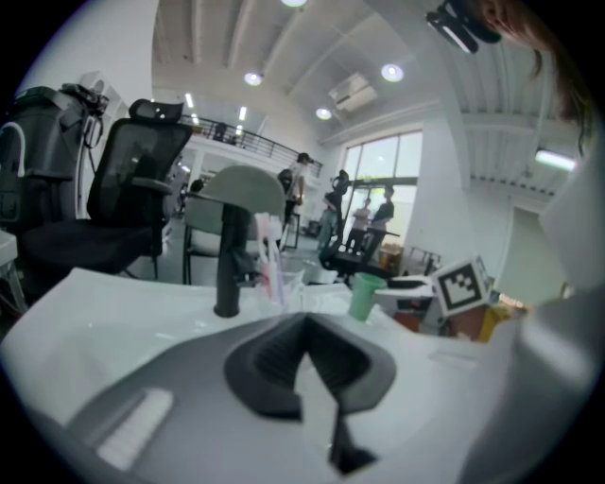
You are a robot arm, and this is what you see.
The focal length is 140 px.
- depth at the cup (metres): 0.28
